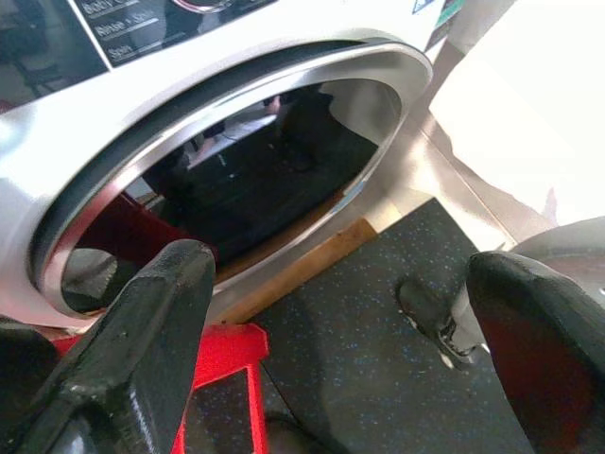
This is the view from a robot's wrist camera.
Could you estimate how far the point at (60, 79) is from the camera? 17 cm.
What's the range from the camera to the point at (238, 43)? 21 cm.
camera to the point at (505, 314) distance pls 8 cm.
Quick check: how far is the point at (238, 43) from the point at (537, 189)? 37 cm.
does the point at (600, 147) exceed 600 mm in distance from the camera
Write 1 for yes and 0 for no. 0
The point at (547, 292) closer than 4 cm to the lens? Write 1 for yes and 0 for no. 0
